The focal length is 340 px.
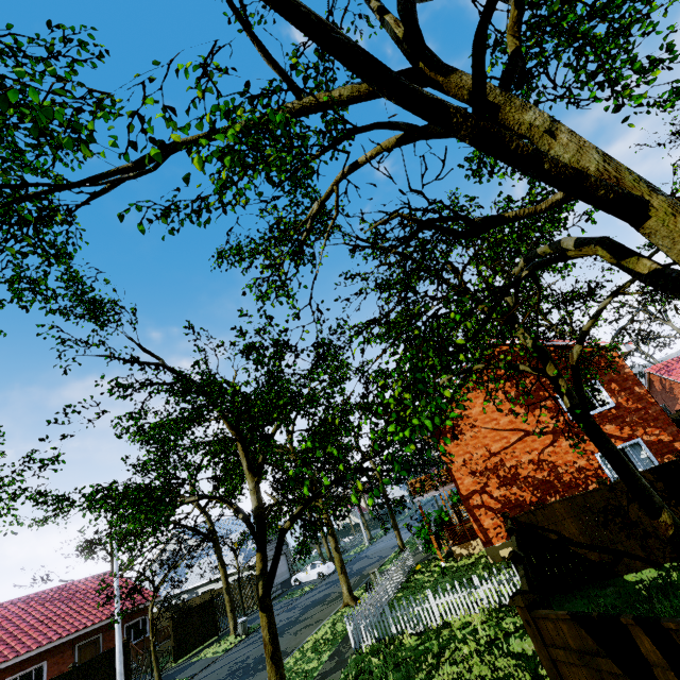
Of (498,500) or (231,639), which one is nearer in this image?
(498,500)

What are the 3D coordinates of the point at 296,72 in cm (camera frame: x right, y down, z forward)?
(-64, -396, 504)

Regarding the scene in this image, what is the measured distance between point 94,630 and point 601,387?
115 ft

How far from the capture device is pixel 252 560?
33312 millimetres

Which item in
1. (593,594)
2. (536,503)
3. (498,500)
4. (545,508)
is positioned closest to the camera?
(593,594)

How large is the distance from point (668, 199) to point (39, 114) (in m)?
6.28

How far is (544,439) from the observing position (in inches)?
662

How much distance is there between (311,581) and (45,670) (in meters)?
20.3

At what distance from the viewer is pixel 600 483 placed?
1124 cm

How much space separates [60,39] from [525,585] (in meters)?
12.6

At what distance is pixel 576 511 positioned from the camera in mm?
11305

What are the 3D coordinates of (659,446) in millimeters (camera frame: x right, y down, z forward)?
(14189, 4745, 15109)

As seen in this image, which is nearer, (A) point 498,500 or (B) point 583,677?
(B) point 583,677

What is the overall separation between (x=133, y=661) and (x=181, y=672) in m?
6.11

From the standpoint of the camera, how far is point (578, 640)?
4277mm

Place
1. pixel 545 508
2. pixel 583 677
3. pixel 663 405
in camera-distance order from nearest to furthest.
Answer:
pixel 583 677 < pixel 545 508 < pixel 663 405

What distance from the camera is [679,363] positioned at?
37719mm

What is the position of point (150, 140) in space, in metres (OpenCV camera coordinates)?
(-2.44, -2.57, 4.38)

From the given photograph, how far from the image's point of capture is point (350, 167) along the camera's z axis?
793 centimetres

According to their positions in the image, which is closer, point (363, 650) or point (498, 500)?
point (363, 650)

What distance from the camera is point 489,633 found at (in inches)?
397

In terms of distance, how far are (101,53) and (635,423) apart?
2236 centimetres

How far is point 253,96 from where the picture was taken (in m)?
5.04
